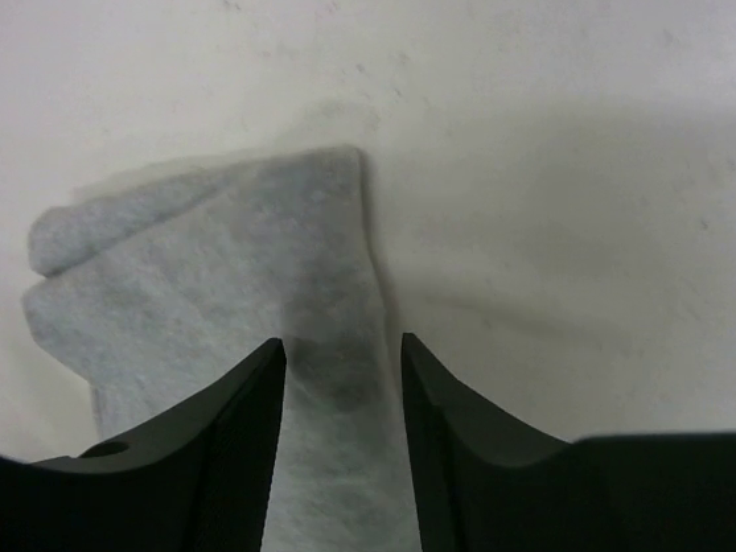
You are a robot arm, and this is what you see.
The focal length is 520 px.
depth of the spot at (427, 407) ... 0.095m
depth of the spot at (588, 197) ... 0.124m
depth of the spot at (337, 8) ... 0.158m
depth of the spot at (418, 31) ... 0.143m
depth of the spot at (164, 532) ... 0.060m
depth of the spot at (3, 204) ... 0.366m
